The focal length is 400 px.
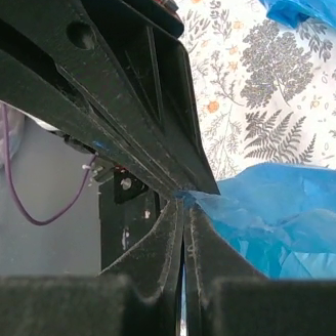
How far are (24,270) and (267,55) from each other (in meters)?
0.597

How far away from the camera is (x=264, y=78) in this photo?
53.6 cm

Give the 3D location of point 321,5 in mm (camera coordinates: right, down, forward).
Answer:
(195, -206, 493)

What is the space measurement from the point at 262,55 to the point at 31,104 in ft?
1.536

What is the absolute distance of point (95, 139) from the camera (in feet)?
0.488

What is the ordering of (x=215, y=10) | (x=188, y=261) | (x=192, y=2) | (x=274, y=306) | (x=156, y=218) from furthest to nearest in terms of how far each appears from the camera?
(x=192, y=2) > (x=215, y=10) > (x=156, y=218) > (x=188, y=261) > (x=274, y=306)

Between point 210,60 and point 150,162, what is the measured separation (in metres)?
0.509

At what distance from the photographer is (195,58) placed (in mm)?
651

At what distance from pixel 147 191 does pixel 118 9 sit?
482mm

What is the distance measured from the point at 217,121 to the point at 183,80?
398mm

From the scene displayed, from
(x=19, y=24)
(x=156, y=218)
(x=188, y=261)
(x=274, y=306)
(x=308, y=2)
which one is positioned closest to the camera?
(x=274, y=306)

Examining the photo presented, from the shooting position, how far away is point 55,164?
852 mm

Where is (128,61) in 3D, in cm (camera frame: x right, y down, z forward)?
(-1.6, -4.4, 16.6)

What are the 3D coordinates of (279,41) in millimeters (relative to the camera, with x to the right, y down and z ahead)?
(153, -174, 542)

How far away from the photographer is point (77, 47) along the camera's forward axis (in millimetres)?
132

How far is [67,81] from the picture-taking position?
5.65 inches

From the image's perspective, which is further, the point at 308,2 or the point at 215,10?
the point at 215,10

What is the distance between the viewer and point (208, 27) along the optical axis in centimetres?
65.7

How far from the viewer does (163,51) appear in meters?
0.181

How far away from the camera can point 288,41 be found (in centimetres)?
53.0

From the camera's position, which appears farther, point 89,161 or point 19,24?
point 89,161

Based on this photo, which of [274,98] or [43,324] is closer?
[43,324]

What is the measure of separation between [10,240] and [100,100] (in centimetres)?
81.2
